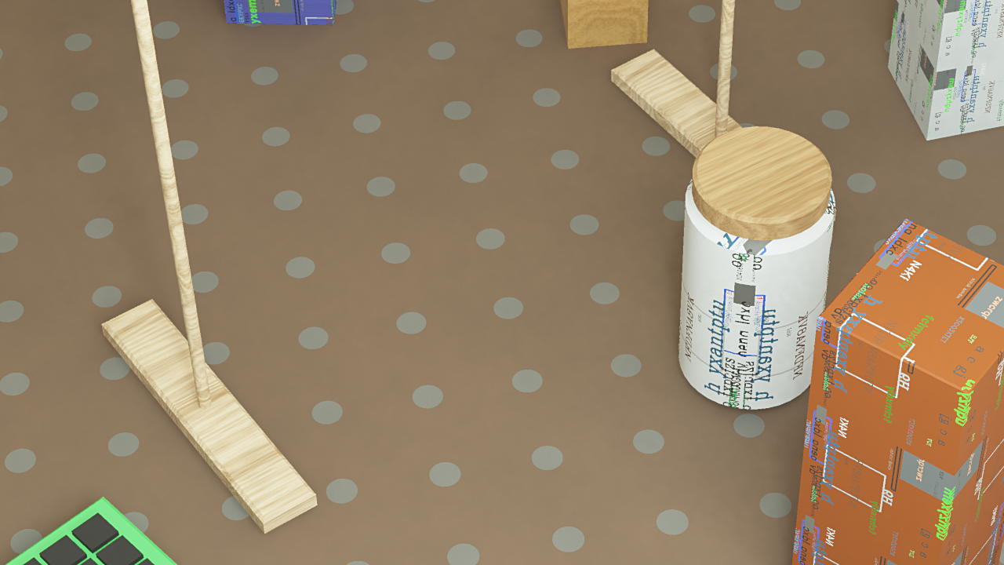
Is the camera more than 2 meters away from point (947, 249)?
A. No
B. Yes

A

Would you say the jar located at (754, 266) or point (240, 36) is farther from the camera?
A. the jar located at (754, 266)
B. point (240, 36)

B

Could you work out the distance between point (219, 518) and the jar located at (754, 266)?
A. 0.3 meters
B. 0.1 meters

A

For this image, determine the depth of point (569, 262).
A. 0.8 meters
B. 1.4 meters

B

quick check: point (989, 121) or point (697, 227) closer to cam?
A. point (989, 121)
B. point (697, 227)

B

